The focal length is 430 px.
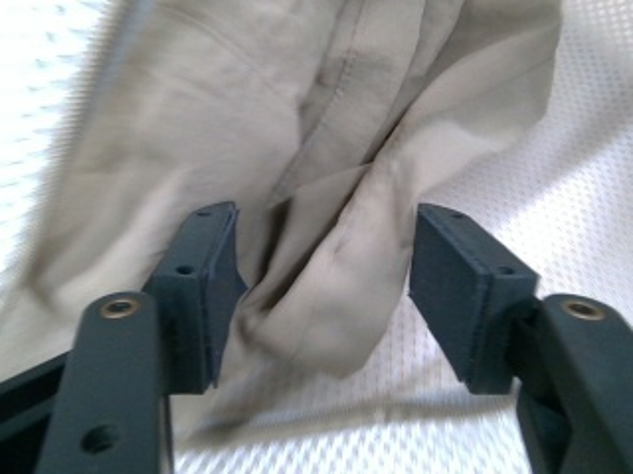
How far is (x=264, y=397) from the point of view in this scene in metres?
0.12

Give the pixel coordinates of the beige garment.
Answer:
(303, 127)

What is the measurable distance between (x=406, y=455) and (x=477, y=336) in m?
0.06

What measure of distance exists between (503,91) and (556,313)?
0.09 meters

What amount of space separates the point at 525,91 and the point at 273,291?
99 mm

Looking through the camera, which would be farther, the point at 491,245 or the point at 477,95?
the point at 477,95

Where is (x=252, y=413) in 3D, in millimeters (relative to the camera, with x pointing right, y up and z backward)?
(-18, -49, -118)

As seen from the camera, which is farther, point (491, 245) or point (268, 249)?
point (268, 249)

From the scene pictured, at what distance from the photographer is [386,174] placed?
0.12 m

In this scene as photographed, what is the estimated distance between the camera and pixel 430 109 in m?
0.12

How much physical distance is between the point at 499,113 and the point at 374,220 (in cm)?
5.6

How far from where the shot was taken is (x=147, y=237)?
0.308 feet

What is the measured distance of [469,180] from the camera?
0.14 m

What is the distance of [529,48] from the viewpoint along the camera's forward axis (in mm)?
125

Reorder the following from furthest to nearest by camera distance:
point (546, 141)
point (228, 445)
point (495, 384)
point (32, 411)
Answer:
point (546, 141) > point (228, 445) > point (495, 384) > point (32, 411)

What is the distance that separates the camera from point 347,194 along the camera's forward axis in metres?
0.12

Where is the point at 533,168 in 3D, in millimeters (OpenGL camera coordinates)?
(71, 23, -145)

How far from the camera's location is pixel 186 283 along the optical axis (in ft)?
0.24
